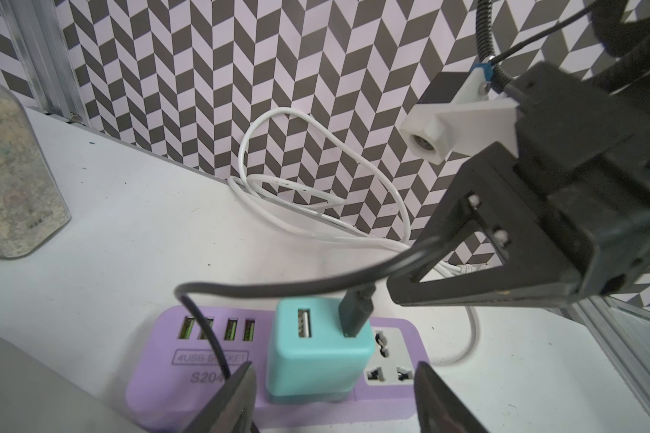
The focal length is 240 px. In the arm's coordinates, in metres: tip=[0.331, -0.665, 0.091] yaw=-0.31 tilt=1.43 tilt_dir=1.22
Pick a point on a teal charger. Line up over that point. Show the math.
Teal charger: at (316, 359)
Where the gripper would land: (317, 368)
Gap right in the picture ≈ -0.002 m
Gap up in the picture ≈ 0.002 m
Picture right, in the arm's axes = (cos(yaw), sin(yaw)) = (cos(-0.31), sin(-0.31)) = (0.952, -0.305)
Picture up, in the arm's axes = (-sin(yaw), cos(yaw)) = (0.305, 0.952)
Move = gap right × picture right + gap up × picture up = -0.002 × (0.952, -0.305) + 0.002 × (0.305, 0.952) = (-0.001, 0.003) m
New position = tip + move = (0.331, -0.665) + (-0.001, 0.003) = (0.330, -0.662) m
Distance to move = √((-0.001)² + 0.003²) = 0.003 m
Already lined up (within 0.02 m)? 0.003 < 0.02, so yes
